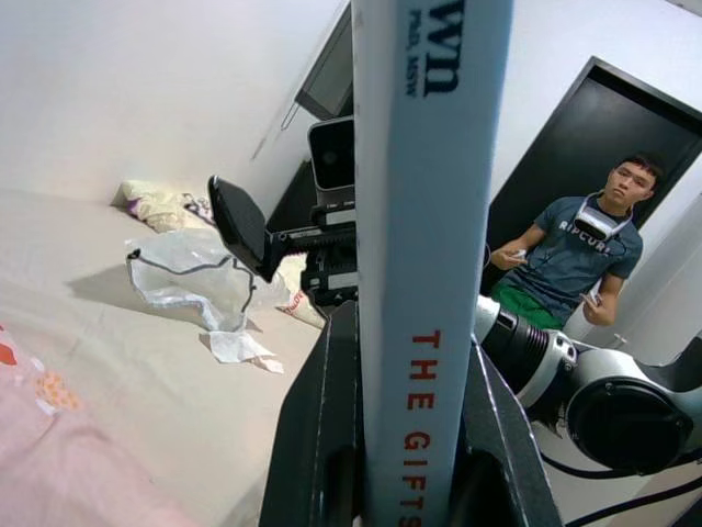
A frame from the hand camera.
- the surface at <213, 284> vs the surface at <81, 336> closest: The surface at <81, 336>.
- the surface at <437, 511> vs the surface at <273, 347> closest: The surface at <437, 511>.
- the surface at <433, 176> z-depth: 6cm.
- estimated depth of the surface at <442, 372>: 6cm.
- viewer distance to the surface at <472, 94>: 5cm.
